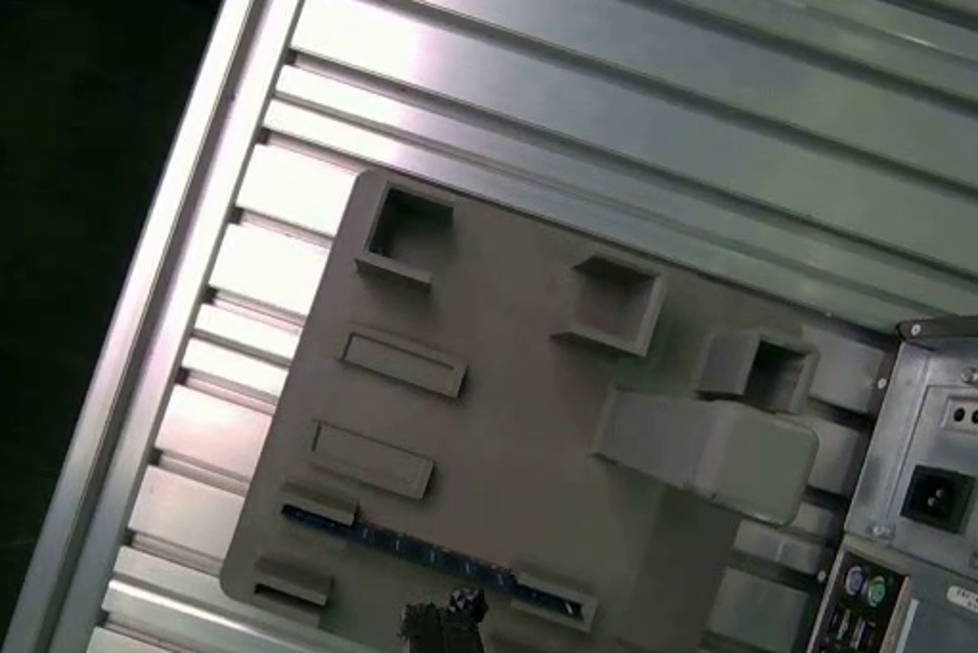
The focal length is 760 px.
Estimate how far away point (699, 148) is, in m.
0.356
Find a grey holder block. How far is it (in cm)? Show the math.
Pixel: (760, 368)
Edge pixels: (703, 354), (812, 382)
Apparent size = sqrt((812 - 703)^2 + (382 - 354)^2) = 113 px
Real size: about 4.6 cm
Depth = focal length * real size / apparent size = 760 * 4.6 / 113 = 30.9 cm
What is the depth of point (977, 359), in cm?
31.5
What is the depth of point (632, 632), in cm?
34.4
